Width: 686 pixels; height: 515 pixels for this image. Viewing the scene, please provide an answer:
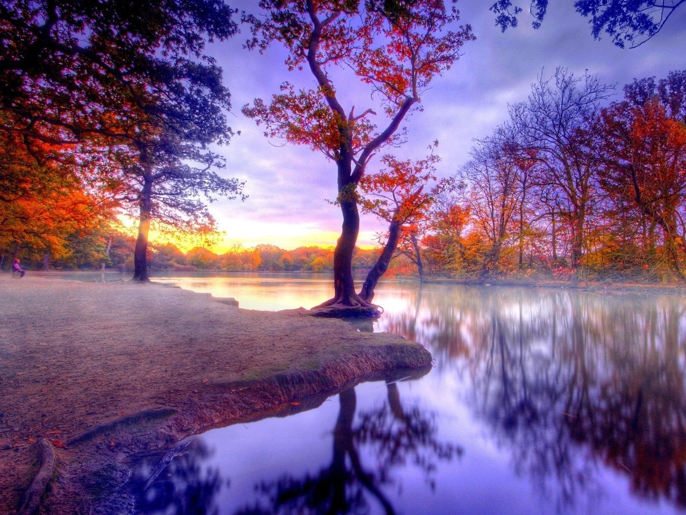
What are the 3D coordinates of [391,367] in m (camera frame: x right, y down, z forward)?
(0.72, 1.52, 4.66)

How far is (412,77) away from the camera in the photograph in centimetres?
875

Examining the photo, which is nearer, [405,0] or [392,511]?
[392,511]

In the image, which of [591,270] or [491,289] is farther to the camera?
[491,289]

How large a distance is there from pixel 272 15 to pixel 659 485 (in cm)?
991

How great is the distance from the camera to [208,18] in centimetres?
501

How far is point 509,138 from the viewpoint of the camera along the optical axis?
1745cm

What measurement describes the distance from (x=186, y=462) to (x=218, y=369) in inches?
52.7

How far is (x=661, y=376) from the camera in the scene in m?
3.86

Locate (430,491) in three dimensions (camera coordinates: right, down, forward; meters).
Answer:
(0.59, 1.52, 2.17)

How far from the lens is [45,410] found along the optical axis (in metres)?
2.78

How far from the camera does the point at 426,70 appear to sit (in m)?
8.84

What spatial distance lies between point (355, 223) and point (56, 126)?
573 cm

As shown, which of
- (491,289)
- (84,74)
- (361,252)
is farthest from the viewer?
(361,252)

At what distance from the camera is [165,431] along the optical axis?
2722 millimetres

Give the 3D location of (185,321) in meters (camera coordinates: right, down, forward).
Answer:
(-2.75, 1.15, 6.59)

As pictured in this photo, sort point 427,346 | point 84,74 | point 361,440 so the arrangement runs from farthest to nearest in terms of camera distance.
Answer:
1. point 427,346
2. point 84,74
3. point 361,440

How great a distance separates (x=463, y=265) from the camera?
933 inches

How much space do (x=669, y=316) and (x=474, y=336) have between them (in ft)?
18.8

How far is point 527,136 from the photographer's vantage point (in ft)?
53.1

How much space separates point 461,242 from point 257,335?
816 inches

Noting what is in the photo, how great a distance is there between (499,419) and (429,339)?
3604 millimetres
